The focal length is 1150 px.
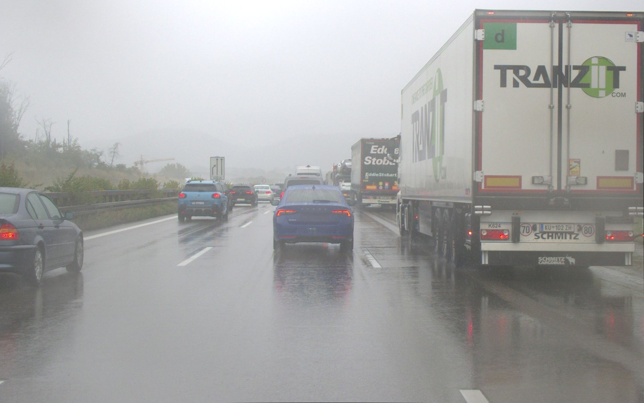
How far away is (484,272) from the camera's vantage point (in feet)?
55.6

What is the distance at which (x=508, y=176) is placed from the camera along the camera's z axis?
55.5 feet

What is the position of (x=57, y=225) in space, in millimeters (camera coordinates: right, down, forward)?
(-3529, 369, 15436)

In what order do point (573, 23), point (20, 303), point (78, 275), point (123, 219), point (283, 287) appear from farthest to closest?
1. point (123, 219)
2. point (283, 287)
3. point (78, 275)
4. point (573, 23)
5. point (20, 303)

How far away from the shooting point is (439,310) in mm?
16868

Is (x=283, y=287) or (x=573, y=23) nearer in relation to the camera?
(x=573, y=23)

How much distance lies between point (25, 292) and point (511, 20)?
7.93 meters

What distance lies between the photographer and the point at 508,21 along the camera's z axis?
16.9 metres

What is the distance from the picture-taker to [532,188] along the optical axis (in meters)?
16.9

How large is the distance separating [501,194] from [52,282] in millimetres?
6550

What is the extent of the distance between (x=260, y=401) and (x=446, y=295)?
926 cm

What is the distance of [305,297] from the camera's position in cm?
2406

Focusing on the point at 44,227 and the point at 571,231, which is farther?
the point at 571,231

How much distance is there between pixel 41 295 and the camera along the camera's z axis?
15.4 metres

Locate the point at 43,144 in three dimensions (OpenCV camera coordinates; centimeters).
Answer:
(-370, -70, 1538)

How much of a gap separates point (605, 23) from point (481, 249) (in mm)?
4439

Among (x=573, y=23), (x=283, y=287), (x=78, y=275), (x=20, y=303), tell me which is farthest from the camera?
(x=283, y=287)

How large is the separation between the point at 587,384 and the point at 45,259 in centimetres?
803

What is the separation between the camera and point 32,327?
15.1 metres

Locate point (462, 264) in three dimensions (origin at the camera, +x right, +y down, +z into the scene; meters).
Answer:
(2.10, 0.98, 16.99)

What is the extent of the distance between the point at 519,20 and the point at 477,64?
891 mm

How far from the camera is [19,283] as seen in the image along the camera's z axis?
15.3m

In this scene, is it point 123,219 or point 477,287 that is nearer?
point 477,287
